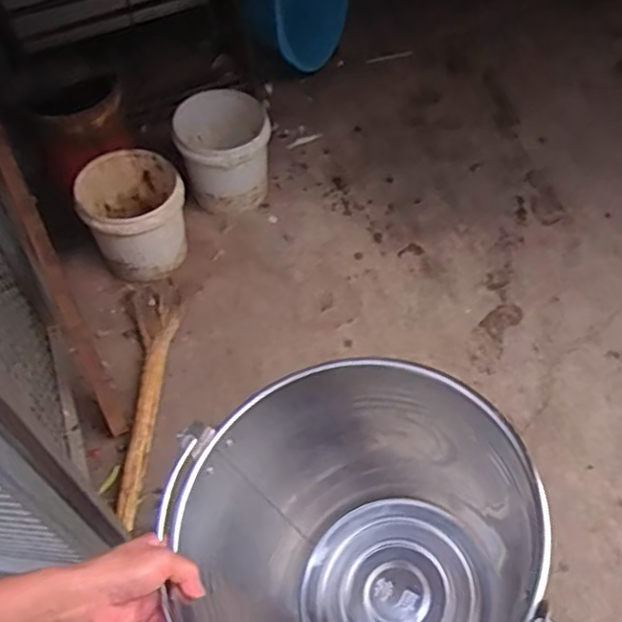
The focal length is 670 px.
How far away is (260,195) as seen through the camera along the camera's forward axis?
6.875 feet

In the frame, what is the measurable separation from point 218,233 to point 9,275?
690mm

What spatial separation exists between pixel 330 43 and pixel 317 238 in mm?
838

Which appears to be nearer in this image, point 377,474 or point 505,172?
point 377,474

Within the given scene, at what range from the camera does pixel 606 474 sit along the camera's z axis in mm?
1552

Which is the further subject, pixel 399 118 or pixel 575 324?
pixel 399 118

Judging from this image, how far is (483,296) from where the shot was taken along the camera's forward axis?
1854 millimetres

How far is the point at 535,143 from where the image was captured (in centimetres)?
222.6

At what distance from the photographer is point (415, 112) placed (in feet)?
7.57

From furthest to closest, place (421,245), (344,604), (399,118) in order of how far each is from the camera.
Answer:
(399,118) > (421,245) > (344,604)

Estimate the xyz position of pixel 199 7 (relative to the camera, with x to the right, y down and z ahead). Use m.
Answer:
(-0.365, -1.001, 2.276)

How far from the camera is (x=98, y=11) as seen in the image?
2.16m

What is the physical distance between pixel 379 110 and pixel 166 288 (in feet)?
3.22

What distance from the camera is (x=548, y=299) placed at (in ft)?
6.05

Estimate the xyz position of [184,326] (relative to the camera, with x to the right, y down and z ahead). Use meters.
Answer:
(-0.346, 0.044, 1.847)

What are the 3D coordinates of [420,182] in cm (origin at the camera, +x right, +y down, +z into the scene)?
(35.6, -41.6, 216.4)

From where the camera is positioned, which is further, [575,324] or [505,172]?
[505,172]

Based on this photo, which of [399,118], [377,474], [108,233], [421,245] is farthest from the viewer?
[399,118]

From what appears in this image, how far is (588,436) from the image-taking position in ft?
5.28

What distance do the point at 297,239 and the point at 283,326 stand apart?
339 mm

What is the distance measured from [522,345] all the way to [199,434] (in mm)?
1334

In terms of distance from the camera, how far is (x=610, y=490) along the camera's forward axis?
1.52 m

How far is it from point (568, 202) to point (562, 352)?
1.873ft
